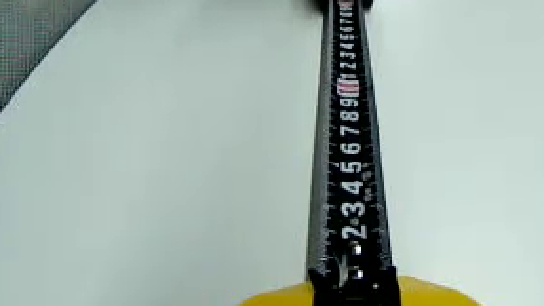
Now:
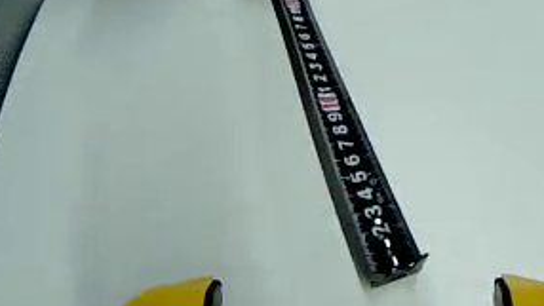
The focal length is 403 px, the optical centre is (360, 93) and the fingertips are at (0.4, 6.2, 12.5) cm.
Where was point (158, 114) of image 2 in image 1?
[166, 121]
